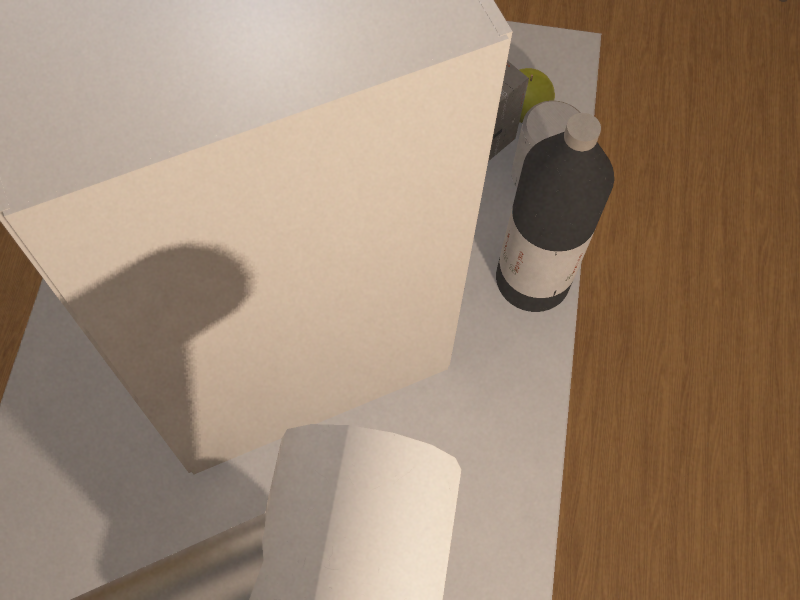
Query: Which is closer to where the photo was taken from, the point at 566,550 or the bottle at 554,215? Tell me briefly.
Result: Closer: the bottle at 554,215
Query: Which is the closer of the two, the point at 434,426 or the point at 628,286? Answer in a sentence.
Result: The point at 434,426 is closer to the camera.
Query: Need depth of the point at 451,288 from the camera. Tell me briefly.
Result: Estimated at 0.88 metres.
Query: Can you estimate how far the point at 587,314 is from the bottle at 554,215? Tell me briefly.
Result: approx 1.22 metres
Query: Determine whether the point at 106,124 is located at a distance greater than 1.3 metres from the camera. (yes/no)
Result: No
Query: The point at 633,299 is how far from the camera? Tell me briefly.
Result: 2.12 metres, roughly.
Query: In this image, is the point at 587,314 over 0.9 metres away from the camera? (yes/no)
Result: Yes
